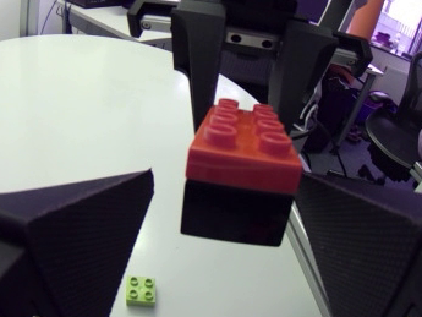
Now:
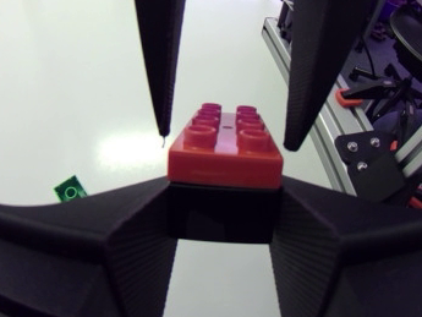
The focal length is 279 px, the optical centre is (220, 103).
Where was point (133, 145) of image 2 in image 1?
hidden
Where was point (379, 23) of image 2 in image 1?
[355, 126]
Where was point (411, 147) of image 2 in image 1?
hidden
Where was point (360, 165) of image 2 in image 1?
hidden
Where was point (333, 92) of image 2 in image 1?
hidden
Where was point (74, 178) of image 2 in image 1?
hidden
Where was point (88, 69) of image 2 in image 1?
[83, 151]
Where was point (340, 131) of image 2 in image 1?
hidden
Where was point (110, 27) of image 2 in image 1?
[106, 114]
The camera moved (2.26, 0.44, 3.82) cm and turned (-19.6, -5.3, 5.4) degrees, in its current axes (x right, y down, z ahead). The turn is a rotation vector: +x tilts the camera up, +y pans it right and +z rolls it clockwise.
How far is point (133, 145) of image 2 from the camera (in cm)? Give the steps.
Match in image 1: hidden, so can't triangulate
Depth ≈ 32.4 cm
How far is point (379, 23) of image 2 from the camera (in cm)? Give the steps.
Match in image 1: (355, 126)
Lens distortion: too large to triangulate
Depth ≈ 212.5 cm
